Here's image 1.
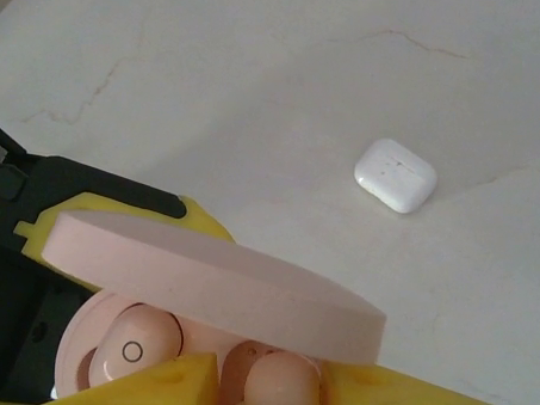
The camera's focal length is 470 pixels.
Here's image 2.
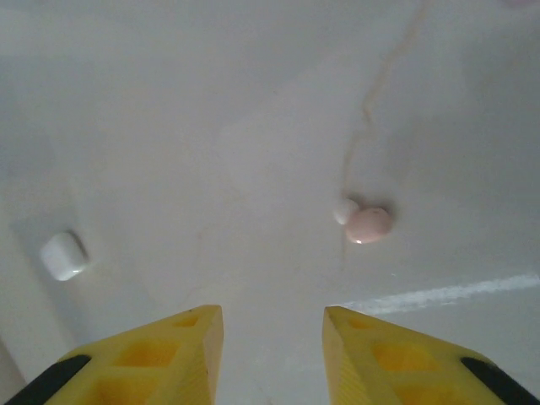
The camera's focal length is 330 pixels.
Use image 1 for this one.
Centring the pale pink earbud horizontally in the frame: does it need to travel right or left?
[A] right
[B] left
[A]

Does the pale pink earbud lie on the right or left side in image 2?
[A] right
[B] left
[A]

